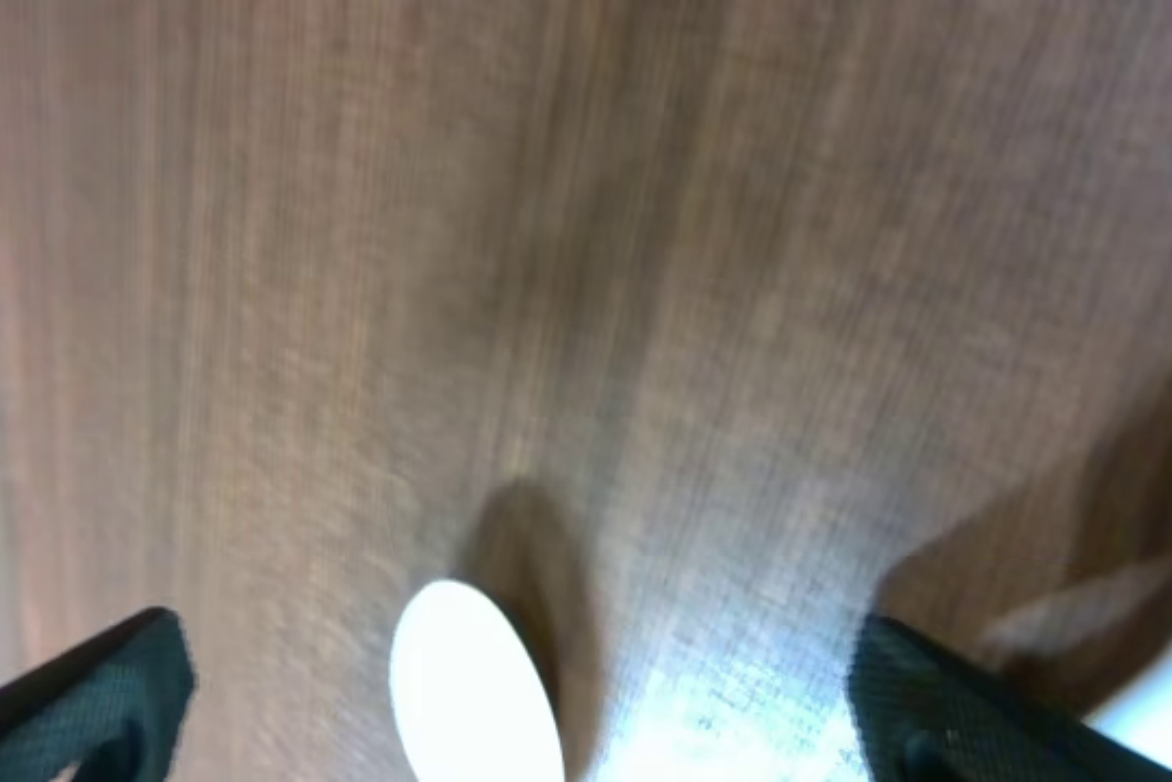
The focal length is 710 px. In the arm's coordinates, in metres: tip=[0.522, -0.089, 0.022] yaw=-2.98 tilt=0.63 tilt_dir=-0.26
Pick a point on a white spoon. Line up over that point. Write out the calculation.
White spoon: at (474, 717)
Where the gripper would land: (622, 562)
Error right in the picture ≈ -0.026 m
Error up in the picture ≈ -0.035 m
Picture right, in the arm's axes = (cos(yaw), sin(yaw)) = (cos(-2.98), sin(-2.98)) = (-0.987, -0.161)
Picture up, in the arm's axes = (-sin(yaw), cos(yaw)) = (0.161, -0.987)
Move = error right × picture right + error up × picture up = -0.026 × (-0.987, -0.161) + (-0.035) × (0.161, -0.987) = (0.020, 0.039) m
Target = tip + move = (0.522, -0.089) + (0.020, 0.039) = (0.542, -0.050) m
Length of the move = √(0.020² + 0.039²) = 0.044 m
Lined up before moving (within 0.02 m)? 0.044 ≥ 0.02, so no
